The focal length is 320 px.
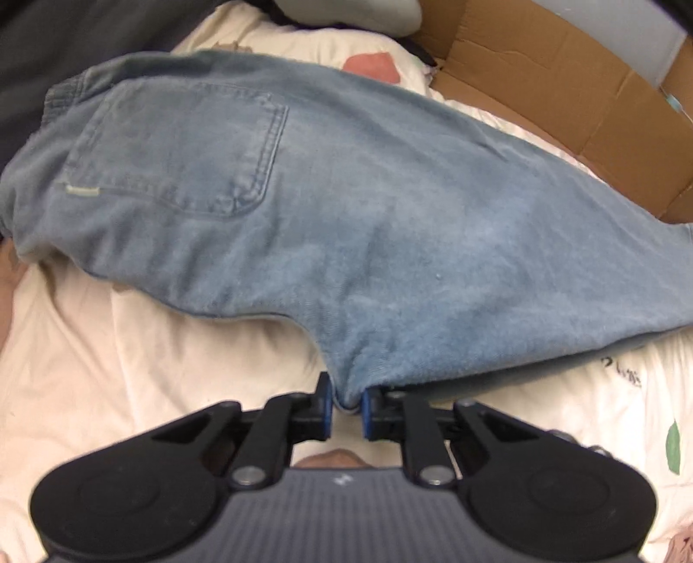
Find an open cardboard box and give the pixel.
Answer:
(585, 108)

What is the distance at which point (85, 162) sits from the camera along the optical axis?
0.153 meters

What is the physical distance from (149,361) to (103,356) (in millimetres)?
54

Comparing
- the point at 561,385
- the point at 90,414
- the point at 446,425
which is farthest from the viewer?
the point at 561,385

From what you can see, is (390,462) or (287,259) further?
(287,259)

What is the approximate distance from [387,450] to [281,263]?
0.124m

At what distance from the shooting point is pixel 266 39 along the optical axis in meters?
0.312

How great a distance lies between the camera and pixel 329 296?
0.180m

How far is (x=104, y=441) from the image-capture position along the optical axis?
15.0cm

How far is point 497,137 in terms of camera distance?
1.002ft

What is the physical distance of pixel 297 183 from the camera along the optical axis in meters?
0.210

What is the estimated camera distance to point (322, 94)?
246 mm

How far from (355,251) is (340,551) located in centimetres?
17.3

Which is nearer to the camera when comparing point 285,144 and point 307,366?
point 307,366

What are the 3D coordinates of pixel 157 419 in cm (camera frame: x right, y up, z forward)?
(-11.0, -7.0, 15.4)

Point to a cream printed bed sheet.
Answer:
[130,368]

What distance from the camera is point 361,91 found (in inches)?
10.20

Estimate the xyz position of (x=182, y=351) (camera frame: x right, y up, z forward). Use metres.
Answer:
(-0.099, -0.031, 0.175)

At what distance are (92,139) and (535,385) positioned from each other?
1.240ft
